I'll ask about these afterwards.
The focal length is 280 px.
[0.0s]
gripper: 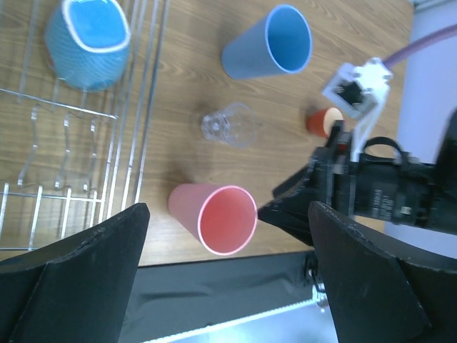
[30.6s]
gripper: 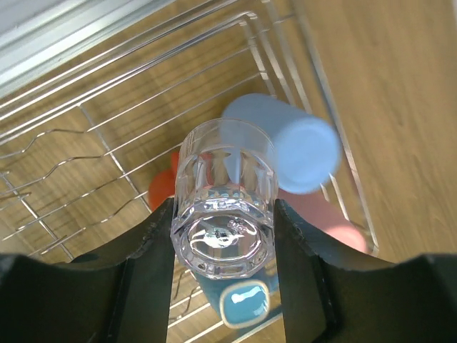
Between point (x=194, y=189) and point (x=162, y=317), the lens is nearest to point (x=162, y=317).
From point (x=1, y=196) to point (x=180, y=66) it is 26.0 cm.
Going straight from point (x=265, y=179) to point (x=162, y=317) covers 7.9 cm.
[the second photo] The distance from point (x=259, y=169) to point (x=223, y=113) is 20.9 cm.
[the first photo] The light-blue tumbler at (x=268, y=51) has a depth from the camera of 36.1 cm.
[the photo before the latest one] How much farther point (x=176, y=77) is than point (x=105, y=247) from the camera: 32.9 cm.
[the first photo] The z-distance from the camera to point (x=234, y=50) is 42.7 cm.
